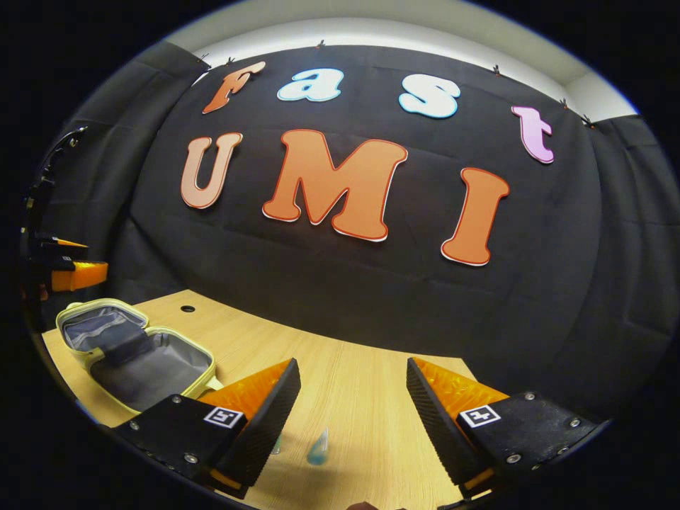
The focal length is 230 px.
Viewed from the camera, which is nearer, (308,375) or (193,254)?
(308,375)

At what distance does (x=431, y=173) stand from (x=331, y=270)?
0.41m

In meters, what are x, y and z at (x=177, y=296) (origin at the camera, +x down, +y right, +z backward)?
(0.171, -0.620, -0.691)

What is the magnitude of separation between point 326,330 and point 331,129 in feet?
2.29

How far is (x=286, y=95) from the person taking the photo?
601 mm

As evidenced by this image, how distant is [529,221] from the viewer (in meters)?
0.51

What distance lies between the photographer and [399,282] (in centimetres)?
60.6

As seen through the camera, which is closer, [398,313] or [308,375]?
[308,375]

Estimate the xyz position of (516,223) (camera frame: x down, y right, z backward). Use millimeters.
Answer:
(-112, 522, -522)

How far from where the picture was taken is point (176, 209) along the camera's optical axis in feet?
2.27

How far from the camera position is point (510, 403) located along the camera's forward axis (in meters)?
0.06

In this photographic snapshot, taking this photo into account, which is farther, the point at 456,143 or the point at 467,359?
the point at 467,359

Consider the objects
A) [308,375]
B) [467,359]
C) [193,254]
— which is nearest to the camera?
[308,375]

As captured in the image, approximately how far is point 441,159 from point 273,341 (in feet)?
2.50

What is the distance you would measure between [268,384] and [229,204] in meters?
0.69

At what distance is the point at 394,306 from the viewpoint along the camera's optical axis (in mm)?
622

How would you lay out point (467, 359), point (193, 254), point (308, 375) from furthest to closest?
point (193, 254), point (467, 359), point (308, 375)

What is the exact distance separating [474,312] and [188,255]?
100.0 centimetres

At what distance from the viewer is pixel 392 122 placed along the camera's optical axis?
55.2cm

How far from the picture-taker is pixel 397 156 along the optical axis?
21.93 inches

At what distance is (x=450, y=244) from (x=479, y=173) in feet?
0.84

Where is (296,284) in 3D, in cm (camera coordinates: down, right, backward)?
(9.8, -12.9, -65.9)

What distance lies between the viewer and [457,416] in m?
0.06
